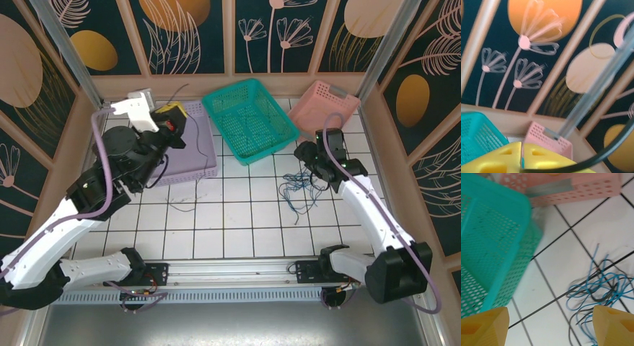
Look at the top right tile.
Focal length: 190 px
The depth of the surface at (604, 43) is 0.828 metres.
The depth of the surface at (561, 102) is 0.929 metres.
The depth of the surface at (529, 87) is 0.785 metres.
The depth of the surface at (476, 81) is 0.658 metres.
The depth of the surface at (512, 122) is 0.860 metres.
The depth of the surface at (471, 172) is 0.063 metres.
